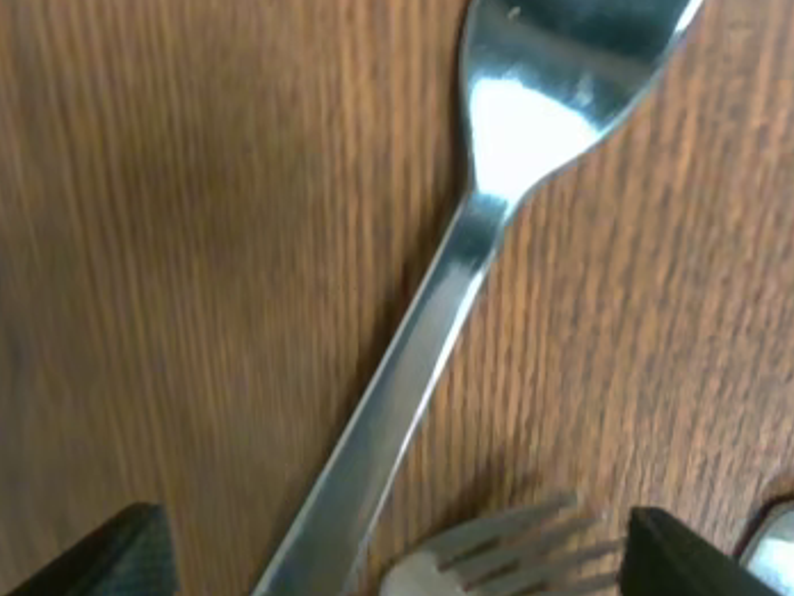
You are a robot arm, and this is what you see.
Query: Along the approach direction, how far must the gripper still advance to reach the fork at column 482, row 578? Answer in a sentence.
Result: Along the gripper's pointing direction, the fork at column 482, row 578 lies ahead of the fingertips by 3.3 centimeters.
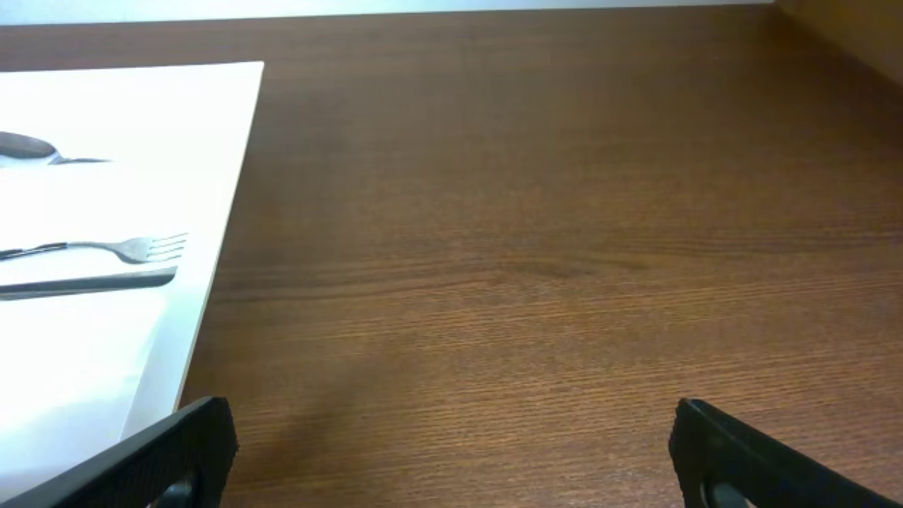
Query: Along the approach direction, how far must the gripper still advance to reach the fork at column 146, row 249? Answer in a sentence.
Result: Along the gripper's pointing direction, the fork at column 146, row 249 lies ahead of the fingertips by 19.1 centimeters.
